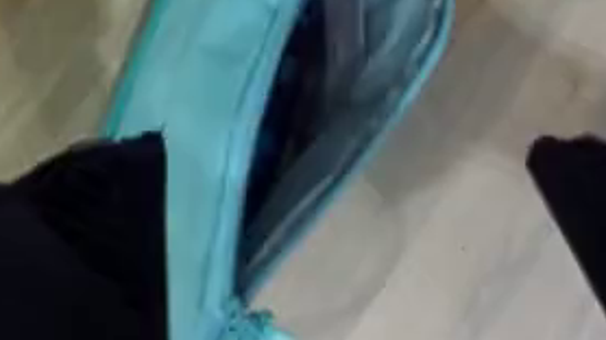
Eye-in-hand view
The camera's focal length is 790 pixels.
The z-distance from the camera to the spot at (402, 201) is 43.2 centimetres.
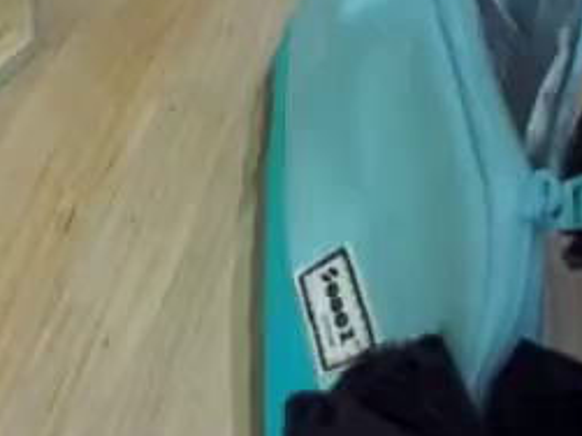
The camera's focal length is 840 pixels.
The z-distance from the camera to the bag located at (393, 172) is 22.5 centimetres.
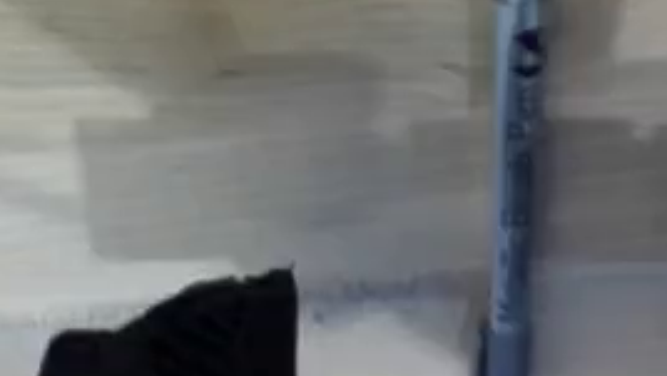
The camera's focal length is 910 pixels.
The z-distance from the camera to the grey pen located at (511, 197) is 21.0 centimetres.
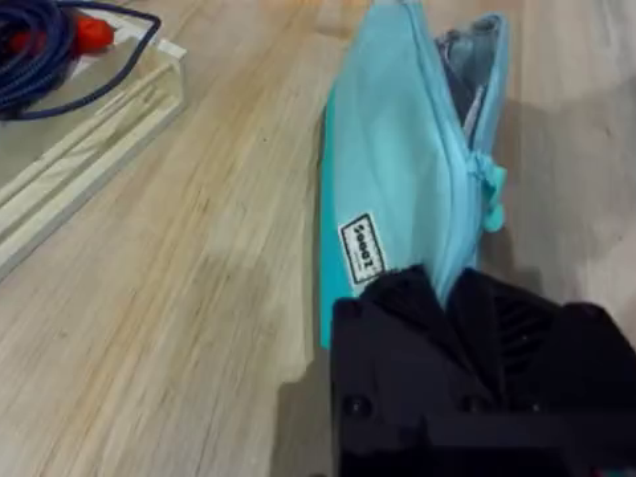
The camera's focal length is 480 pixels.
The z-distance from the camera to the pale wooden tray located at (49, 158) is 27.1 centimetres.
